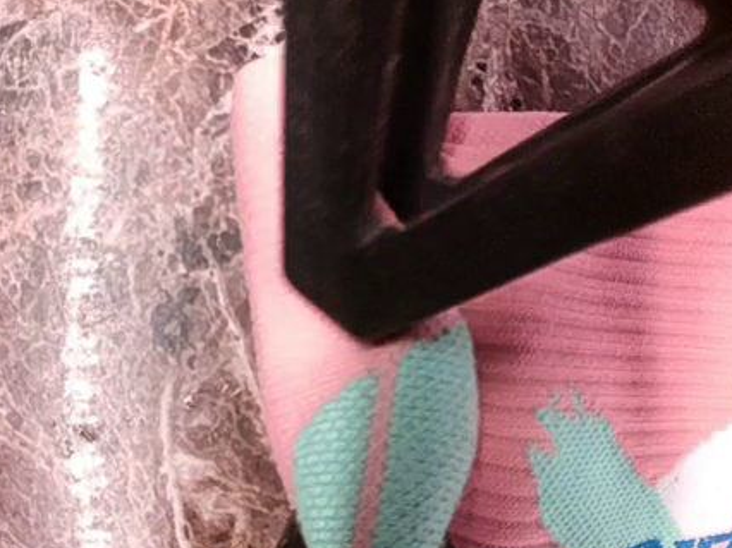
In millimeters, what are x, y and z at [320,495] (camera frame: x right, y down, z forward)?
(-5, 26, 65)

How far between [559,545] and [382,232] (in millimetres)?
64

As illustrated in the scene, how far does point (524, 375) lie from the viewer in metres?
0.090

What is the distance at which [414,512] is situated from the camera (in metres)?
0.064

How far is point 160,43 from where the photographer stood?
109mm

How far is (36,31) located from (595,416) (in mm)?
133

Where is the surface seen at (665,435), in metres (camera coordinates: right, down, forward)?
(0.055, 0.029, 0.095)

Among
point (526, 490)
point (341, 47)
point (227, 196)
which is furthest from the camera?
point (227, 196)

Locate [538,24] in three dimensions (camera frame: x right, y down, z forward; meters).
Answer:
(0.040, -0.058, 0.124)

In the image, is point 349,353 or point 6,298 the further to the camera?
point 6,298

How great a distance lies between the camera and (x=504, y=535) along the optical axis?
8.8cm

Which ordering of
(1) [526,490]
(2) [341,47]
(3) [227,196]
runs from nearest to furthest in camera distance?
(2) [341,47] → (1) [526,490] → (3) [227,196]

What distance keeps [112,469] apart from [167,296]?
3.5 centimetres

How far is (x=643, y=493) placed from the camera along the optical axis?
9.5cm

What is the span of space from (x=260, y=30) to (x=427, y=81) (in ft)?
0.183

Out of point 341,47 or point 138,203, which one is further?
point 138,203

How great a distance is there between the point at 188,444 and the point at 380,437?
5.1 centimetres

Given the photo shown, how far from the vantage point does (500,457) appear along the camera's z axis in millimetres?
87

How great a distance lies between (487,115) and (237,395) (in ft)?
0.233

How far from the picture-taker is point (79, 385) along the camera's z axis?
0.329 feet

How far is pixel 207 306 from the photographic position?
10.6 cm

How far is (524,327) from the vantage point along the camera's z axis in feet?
0.300
